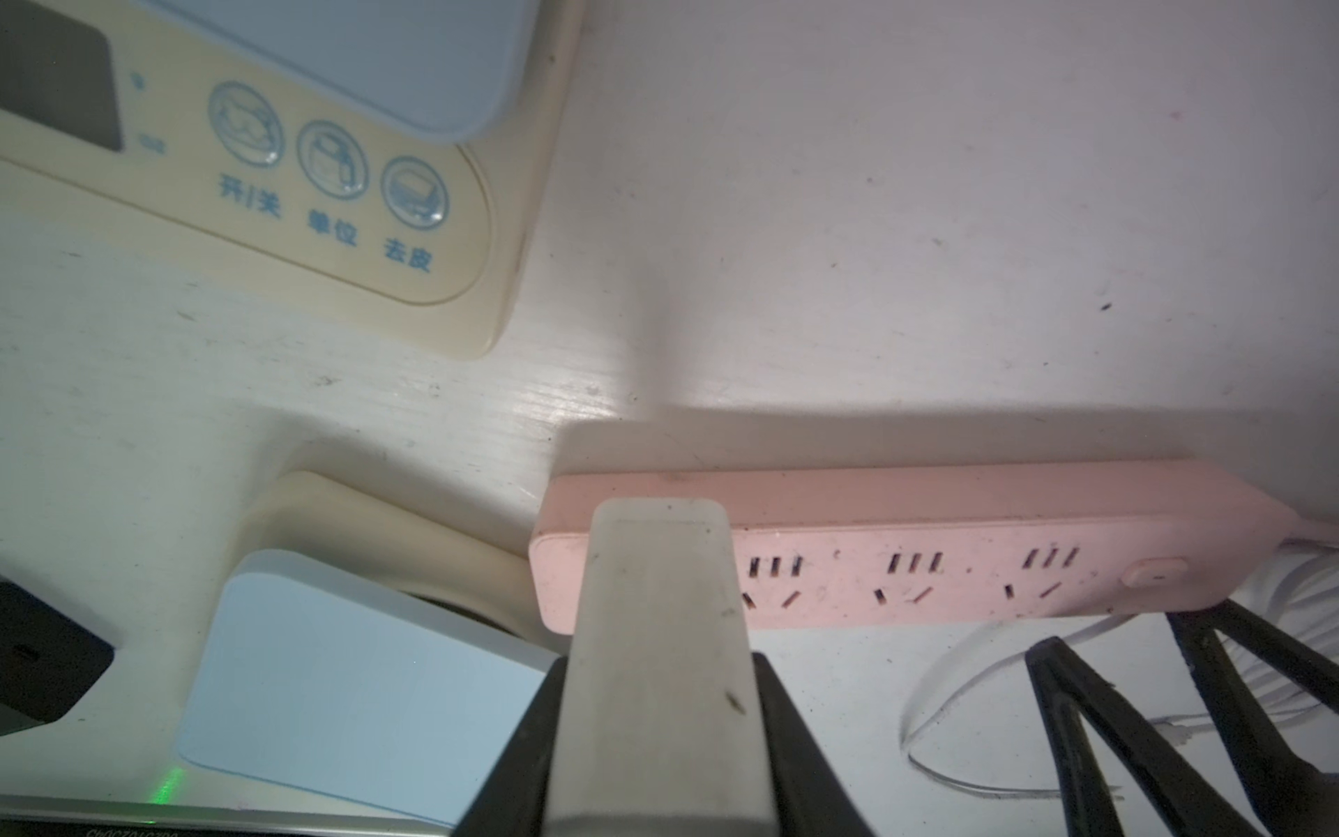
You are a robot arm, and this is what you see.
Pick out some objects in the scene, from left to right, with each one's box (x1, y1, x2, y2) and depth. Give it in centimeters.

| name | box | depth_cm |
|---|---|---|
| digital kitchen scale | [0, 0, 584, 358] | 8.9 |
| light blue box | [139, 0, 539, 144] | 7.3 |
| light blue box | [176, 550, 557, 827] | 14.7 |
| pink power strip | [529, 460, 1297, 634] | 13.6 |

